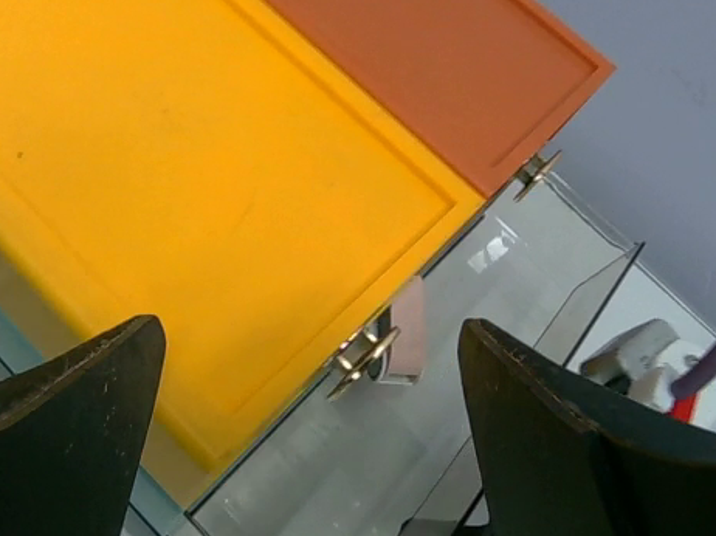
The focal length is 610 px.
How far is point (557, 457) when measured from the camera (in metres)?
0.089

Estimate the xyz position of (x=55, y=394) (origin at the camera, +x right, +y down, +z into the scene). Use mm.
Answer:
(-47, 20, 92)

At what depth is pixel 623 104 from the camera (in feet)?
2.072

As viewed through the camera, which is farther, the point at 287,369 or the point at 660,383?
the point at 660,383

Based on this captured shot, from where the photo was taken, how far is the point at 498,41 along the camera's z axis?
0.341 m

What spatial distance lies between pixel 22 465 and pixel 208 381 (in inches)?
4.20

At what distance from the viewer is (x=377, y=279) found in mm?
227

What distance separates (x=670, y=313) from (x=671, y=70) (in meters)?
0.242

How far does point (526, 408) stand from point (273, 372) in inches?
4.36

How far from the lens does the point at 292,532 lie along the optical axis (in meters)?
0.393

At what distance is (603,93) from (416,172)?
460 millimetres

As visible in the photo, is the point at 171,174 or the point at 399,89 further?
the point at 399,89

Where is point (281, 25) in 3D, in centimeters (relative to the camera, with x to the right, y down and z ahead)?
(-3.6, -11.3, 28.0)

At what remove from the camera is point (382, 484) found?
1.417 feet

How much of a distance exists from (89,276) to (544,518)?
0.505 ft

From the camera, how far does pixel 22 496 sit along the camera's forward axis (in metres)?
0.082

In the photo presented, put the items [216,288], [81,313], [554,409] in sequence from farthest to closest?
[216,288] > [81,313] > [554,409]

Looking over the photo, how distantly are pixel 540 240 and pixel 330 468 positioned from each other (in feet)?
1.057

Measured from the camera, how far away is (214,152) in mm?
234

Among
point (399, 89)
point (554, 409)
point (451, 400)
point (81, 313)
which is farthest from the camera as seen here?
point (451, 400)

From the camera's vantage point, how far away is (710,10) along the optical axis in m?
0.543

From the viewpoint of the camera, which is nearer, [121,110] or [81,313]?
[81,313]

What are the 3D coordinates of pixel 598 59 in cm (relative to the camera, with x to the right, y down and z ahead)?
(14.3, -12.4, 36.3)
